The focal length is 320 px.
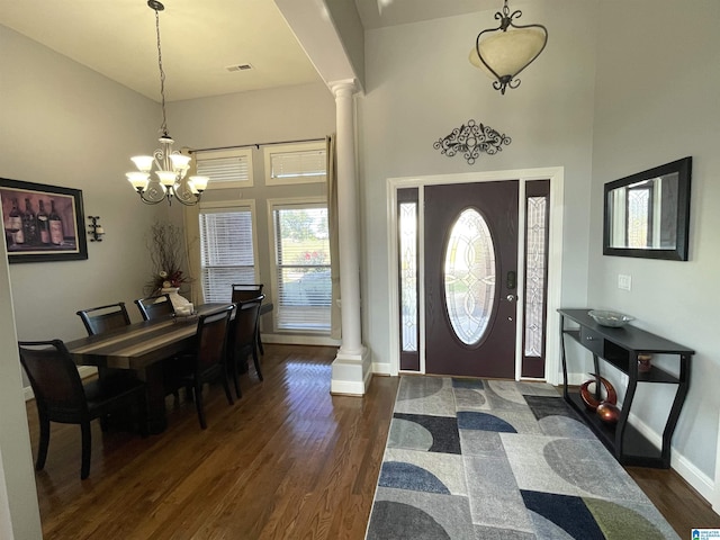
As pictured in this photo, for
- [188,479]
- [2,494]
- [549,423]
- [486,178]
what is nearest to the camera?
[2,494]

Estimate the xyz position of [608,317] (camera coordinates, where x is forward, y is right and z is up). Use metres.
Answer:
(2.44, 1.89, -0.36)

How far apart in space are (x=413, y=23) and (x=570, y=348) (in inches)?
144

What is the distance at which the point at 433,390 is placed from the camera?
3195mm

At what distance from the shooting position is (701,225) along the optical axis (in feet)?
6.16

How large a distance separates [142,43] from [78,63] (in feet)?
3.23

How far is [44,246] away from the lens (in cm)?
340

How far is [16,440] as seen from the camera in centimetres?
113

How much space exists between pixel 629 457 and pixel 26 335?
5.34 metres

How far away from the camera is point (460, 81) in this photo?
319 cm

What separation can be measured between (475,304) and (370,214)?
1476 mm

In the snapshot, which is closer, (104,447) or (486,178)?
(104,447)

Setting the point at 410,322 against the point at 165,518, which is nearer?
the point at 165,518

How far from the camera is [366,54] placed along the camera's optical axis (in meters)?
3.35

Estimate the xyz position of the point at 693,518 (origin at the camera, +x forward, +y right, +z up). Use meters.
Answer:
(1.73, 1.80, -1.34)

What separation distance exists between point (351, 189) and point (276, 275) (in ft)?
6.99

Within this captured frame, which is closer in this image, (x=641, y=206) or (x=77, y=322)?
(x=641, y=206)

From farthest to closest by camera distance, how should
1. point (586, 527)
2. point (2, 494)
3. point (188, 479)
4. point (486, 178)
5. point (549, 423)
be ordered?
point (486, 178) > point (549, 423) > point (188, 479) > point (586, 527) > point (2, 494)

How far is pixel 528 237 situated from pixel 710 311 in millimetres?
1538

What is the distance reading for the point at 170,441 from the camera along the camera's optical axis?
99.4 inches

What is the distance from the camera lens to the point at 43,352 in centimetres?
199

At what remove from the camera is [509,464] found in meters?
2.15

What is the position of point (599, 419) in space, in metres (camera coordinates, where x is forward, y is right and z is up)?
(2.50, 1.87, -1.16)
